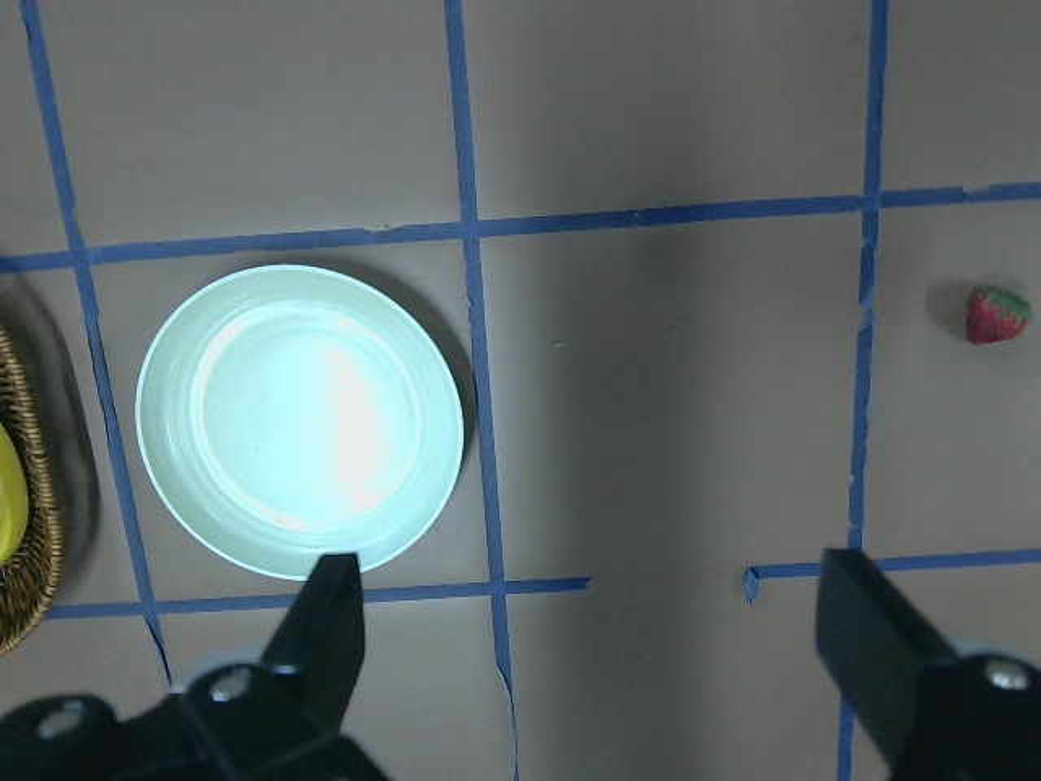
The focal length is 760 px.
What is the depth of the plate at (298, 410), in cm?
46.3
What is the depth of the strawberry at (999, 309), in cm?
45.3
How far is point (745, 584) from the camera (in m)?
0.509
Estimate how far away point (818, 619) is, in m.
0.147
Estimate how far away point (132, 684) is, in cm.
52.9
